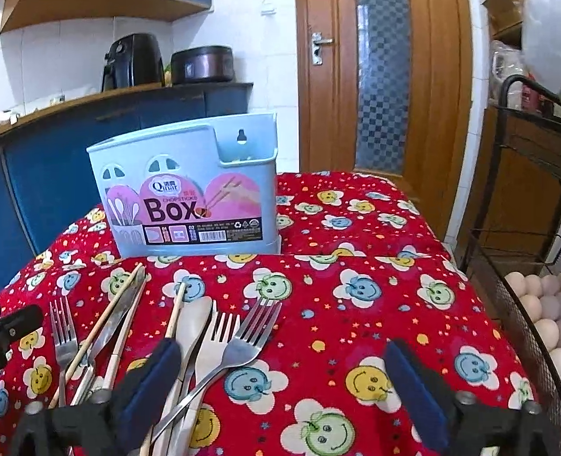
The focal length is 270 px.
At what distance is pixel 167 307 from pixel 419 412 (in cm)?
20.1

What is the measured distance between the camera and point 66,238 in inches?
13.70

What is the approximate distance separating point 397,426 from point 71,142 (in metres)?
0.823

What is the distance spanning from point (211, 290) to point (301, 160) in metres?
1.310

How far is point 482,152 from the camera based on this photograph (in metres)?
0.926

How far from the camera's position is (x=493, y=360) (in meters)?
0.130

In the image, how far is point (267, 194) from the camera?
0.243 metres

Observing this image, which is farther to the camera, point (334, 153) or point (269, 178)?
point (334, 153)

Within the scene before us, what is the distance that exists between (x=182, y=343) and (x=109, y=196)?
171 millimetres

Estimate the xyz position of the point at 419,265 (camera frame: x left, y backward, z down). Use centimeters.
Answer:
(-13.1, -23.1, 3.2)

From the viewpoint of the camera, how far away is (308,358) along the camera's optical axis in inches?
6.27

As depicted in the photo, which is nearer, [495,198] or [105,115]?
[105,115]

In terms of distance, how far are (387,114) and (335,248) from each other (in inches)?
46.78

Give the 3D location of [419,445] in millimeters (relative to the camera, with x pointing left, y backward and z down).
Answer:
(-77, -97, 114)

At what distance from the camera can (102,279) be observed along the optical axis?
0.749 ft

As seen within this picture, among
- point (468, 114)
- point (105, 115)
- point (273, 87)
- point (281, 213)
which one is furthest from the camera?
point (273, 87)

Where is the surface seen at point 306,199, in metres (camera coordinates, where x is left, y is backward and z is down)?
(-0.039, -0.410, -0.043)

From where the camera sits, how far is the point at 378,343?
163 mm

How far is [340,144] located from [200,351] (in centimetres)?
133.4

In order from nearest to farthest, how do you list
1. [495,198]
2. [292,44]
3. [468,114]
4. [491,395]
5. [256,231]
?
[491,395] → [256,231] → [495,198] → [468,114] → [292,44]

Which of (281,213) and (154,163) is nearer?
(154,163)

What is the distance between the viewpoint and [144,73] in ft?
2.876

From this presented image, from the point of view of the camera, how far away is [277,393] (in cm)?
13.6
